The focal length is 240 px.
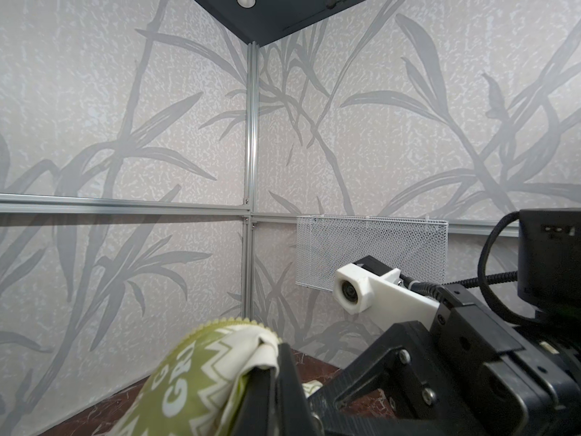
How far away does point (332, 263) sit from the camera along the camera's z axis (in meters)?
0.718

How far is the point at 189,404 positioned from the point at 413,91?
2.435ft

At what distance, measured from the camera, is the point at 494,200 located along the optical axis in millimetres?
554

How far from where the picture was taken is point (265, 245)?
87.5 centimetres

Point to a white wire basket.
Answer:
[371, 253]

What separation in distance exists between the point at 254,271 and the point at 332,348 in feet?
1.164

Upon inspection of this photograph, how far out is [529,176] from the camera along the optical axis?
1.725 ft

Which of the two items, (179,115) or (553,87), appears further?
(179,115)

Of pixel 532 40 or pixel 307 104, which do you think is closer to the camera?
pixel 532 40

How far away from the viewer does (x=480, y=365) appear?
125mm

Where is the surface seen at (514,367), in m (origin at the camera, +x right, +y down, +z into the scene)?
(0.099, 0.062, 0.114)

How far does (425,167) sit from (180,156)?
64.4 centimetres

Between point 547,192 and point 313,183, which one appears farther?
point 313,183

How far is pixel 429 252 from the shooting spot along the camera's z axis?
577 mm

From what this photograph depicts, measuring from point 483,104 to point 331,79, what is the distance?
387 millimetres

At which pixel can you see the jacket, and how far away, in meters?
(201,373), 0.085 meters

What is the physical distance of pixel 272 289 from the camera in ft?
2.831

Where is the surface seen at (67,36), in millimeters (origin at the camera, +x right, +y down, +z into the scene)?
(-437, -333, 451)

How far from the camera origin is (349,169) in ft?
2.358
